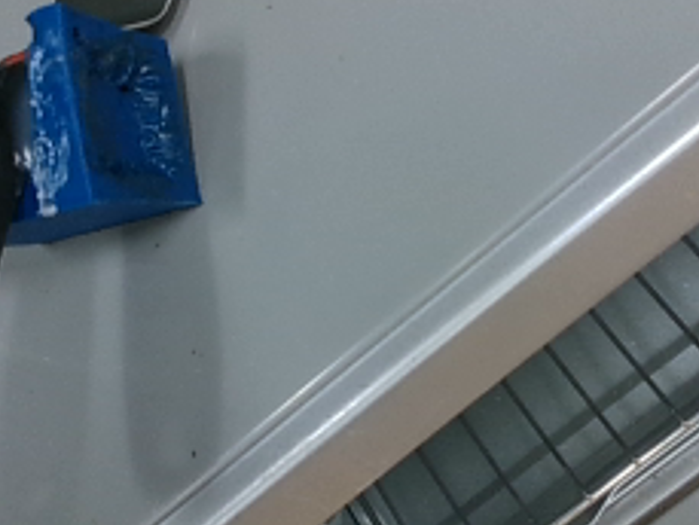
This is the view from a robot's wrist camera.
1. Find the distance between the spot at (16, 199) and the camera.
19.2 cm
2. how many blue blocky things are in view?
There's one blue blocky piece in view.
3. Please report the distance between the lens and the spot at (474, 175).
19.5 cm
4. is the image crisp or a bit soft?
It's a bit soft, with fine detail slightly blurred.
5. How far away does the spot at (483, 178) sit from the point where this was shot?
19.4 cm
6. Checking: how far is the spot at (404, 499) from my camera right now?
32.4 cm
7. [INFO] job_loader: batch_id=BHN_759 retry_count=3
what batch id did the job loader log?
The logged batch id is BHN_759.
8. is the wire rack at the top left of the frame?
No, it's at the bottom right.
